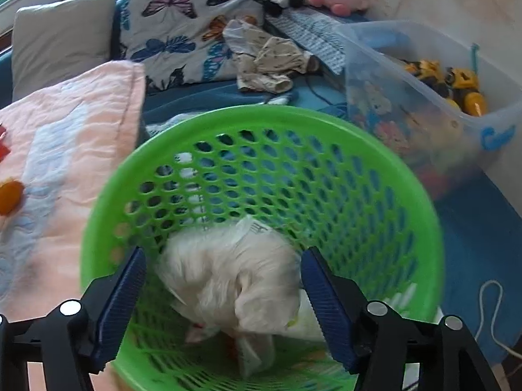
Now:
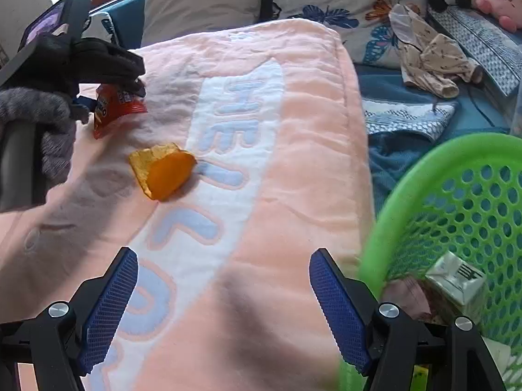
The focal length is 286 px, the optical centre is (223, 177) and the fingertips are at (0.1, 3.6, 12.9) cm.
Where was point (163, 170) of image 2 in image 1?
[3, 195]
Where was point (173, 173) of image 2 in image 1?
[9, 196]
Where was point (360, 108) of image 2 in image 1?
[135, 123]
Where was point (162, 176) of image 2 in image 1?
[3, 199]
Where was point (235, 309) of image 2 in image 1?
[38, 263]
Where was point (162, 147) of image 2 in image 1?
[3, 181]
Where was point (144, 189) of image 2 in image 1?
out of view
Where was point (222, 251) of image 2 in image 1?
[35, 234]
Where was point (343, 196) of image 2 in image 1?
[100, 184]
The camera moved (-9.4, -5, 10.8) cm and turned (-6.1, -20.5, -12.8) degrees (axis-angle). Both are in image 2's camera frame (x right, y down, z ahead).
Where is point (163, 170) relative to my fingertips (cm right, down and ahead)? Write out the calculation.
Match in image 1: (3, 195)
Lens distortion: too large to triangulate
Depth ≈ 20.4 cm
Right of the camera = (x − centre x) × depth ÷ focal length = (163 − 223) × 20.4 ÷ 286 = -4.3 cm
Down from the camera = (y − centre y) × depth ÷ focal length = (170 − 177) × 20.4 ÷ 286 = -0.5 cm
Offset = (right, down, depth) − fingertips = (-4.3, -0.5, 20.4) − (0.1, 3.6, 12.9) = (-4.4, -4.1, 7.5) cm
If I closed now, would that point be between the fingertips? no
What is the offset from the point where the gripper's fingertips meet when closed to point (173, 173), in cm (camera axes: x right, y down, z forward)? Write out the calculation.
Match in image 1: (9, 196)
Lens distortion: too large to triangulate
Depth ≈ 20.9 cm
Right of the camera = (x − centre x) × depth ÷ focal length = (173 − 223) × 20.9 ÷ 286 = -3.7 cm
Down from the camera = (y − centre y) × depth ÷ focal length = (173 − 177) × 20.9 ÷ 286 = -0.3 cm
Offset = (right, down, depth) − fingertips = (-3.7, -0.3, 20.9) − (0.1, 3.6, 12.9) = (-3.8, -3.9, 8.0) cm
If I closed now, would that point be between the fingertips? no
